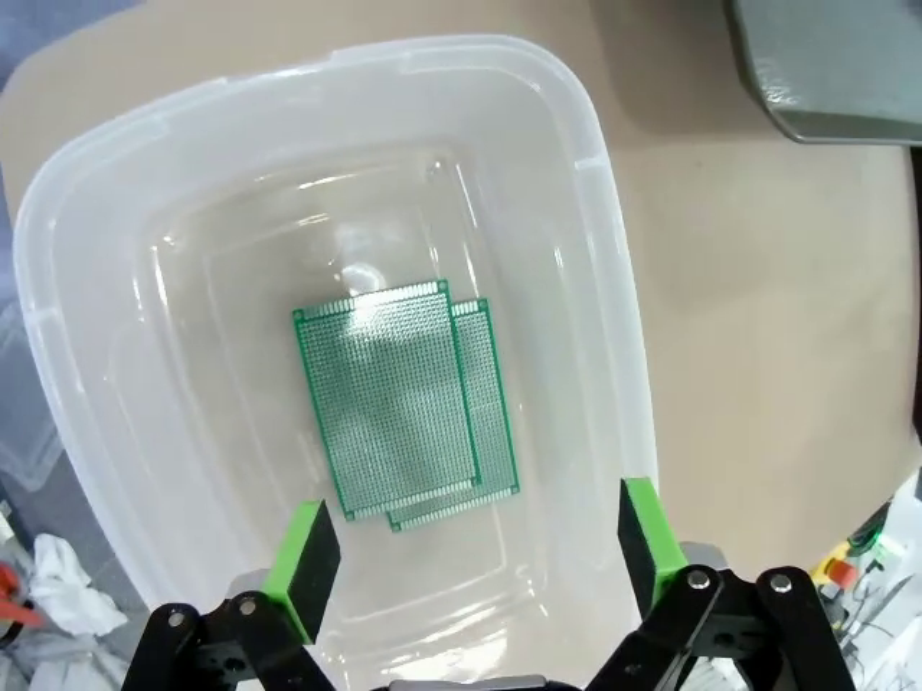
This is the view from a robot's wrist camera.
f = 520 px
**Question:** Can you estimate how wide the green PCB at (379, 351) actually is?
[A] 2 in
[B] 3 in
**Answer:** [B] 3 in

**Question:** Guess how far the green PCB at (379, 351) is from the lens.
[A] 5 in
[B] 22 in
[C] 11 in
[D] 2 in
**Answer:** [C] 11 in

